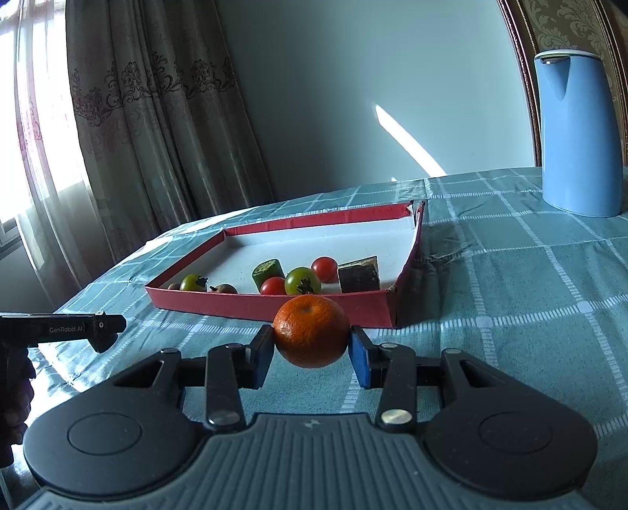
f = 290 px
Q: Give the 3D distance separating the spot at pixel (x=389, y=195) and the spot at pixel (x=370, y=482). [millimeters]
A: Somewhere around 536 millimeters.
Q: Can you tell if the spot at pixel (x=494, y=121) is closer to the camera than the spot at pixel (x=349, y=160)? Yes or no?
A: yes
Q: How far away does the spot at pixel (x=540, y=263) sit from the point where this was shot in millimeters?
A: Roughly 214 millimeters.
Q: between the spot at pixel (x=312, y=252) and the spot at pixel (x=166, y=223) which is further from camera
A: That's the spot at pixel (x=166, y=223).
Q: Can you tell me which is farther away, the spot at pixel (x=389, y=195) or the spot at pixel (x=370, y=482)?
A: It would be the spot at pixel (x=389, y=195).
